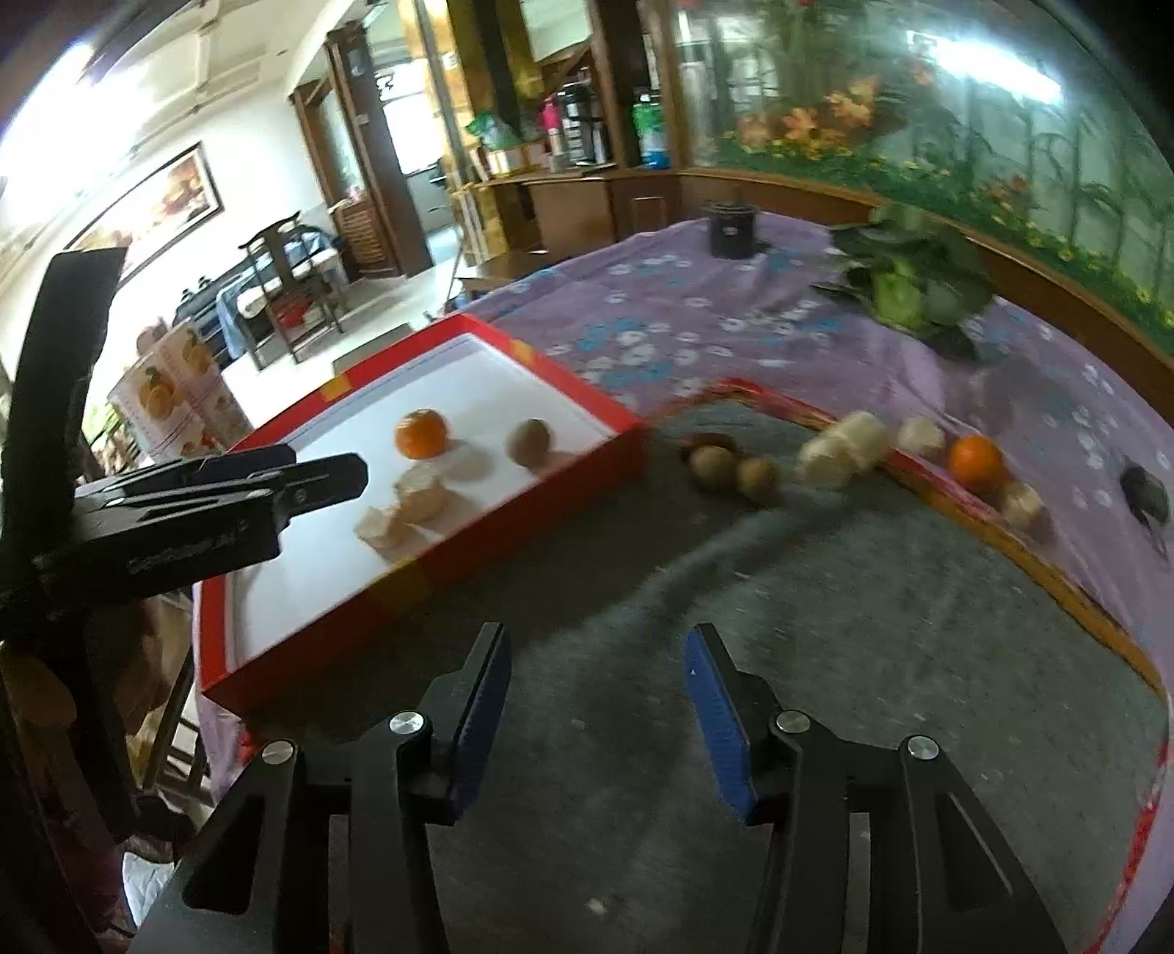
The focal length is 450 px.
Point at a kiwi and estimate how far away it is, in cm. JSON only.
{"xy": [529, 442], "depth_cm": 23.1}
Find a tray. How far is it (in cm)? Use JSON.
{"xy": [412, 587], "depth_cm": 18.7}
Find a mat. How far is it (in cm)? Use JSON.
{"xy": [734, 587], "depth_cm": 18.4}
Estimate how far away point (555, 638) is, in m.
0.180
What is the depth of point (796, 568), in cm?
18.5
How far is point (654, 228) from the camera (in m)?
1.290
